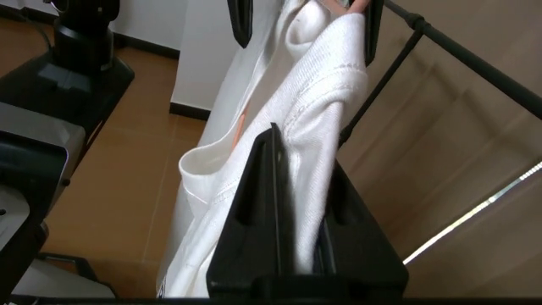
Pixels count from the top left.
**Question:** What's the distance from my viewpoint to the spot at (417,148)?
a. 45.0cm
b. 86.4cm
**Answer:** b.

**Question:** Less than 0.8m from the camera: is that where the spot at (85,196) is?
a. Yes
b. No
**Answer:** b.

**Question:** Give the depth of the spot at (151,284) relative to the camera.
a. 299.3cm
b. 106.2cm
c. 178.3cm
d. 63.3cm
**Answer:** b.

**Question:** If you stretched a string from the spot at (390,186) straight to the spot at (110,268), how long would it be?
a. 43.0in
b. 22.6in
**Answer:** a.

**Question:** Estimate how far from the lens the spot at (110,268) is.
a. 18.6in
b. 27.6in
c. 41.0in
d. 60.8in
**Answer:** c.

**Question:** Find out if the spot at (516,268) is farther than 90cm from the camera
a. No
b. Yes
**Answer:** a.

